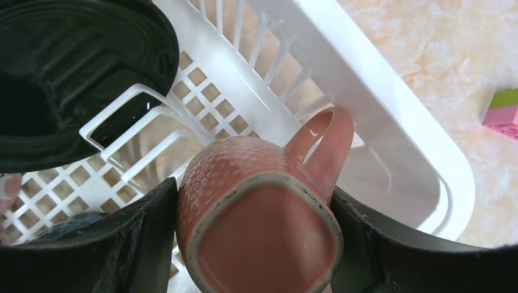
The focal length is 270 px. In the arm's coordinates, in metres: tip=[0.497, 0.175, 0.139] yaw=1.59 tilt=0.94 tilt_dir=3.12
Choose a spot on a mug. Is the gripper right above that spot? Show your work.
Mug: pixel (259, 233)
Spot straight below the gripper: (252, 184)
Gap right in the picture ~ 0.001 m
Gap up in the picture ~ -0.013 m
Picture right, in the arm's axes = (cos(yaw), sin(yaw)) = (cos(1.59), sin(1.59)) = (-0.019, 1.000)
Picture up, in the arm's axes = (-sin(yaw), cos(yaw)) = (-1.000, -0.019)
Move = gap right * picture right + gap up * picture up = 0.001 * (-0.019, 1.000) + (-0.013) * (-1.000, -0.019) = (0.013, 0.001) m
Target = tip + move = (0.497, 0.175) + (0.013, 0.001) = (0.510, 0.176) m
Distance to move = sqrt(0.013**2 + 0.001**2) = 0.013 m
Lined up (within 0.02 m)? 0.013 < 0.02, so yes
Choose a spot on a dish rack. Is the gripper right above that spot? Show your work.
Dish rack: pixel (281, 59)
Spot straight below the gripper: (252, 184)
Gap right in the picture ~ 0.020 m
Gap up in the picture ~ 0.080 m
Picture right, in the arm's axes = (cos(yaw), sin(yaw)) = (cos(1.59), sin(1.59)) = (-0.019, 1.000)
Picture up, in the arm's axes = (-sin(yaw), cos(yaw)) = (-1.000, -0.019)
Move = gap right * picture right + gap up * picture up = 0.020 * (-0.019, 1.000) + 0.080 * (-1.000, -0.019) = (-0.080, 0.018) m
Target = tip + move = (0.497, 0.175) + (-0.080, 0.018) = (0.417, 0.193) m
Distance to move = sqrt((-0.080)**2 + 0.018**2) = 0.082 m
Lined up (within 0.02 m)? 0.082 >= 0.02, so no
